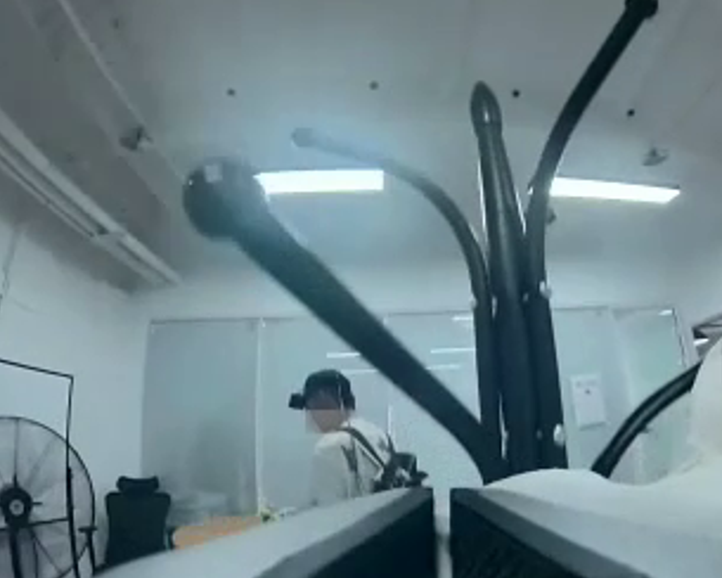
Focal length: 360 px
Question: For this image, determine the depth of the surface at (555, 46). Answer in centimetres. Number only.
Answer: 195.7

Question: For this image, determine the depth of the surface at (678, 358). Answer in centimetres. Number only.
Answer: 255.2

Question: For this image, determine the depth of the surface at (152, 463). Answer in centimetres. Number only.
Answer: 263.9

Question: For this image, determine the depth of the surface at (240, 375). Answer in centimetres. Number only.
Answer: 283.7

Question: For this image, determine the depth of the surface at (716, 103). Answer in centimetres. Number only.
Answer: 190.8

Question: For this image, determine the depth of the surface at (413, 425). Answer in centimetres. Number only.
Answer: 263.1

